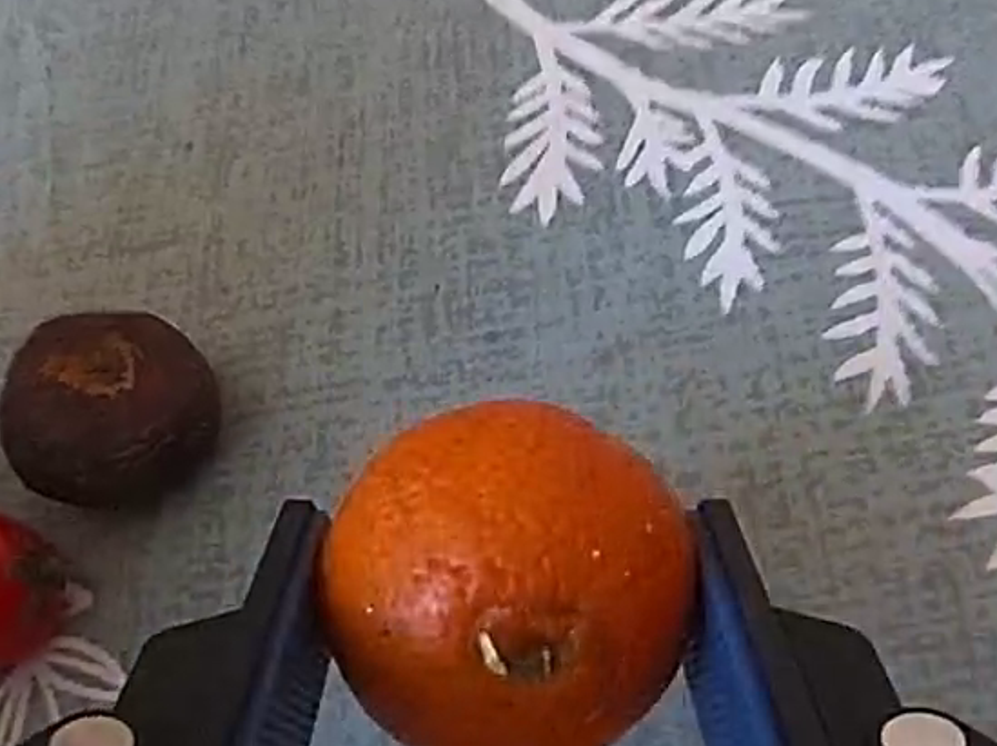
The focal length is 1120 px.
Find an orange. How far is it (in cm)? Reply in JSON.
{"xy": [503, 576], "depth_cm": 10.1}
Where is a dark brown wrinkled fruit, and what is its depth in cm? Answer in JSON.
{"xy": [109, 412], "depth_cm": 18.2}
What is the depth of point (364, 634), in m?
0.10
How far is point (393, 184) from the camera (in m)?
0.23
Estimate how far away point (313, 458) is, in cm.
19.2
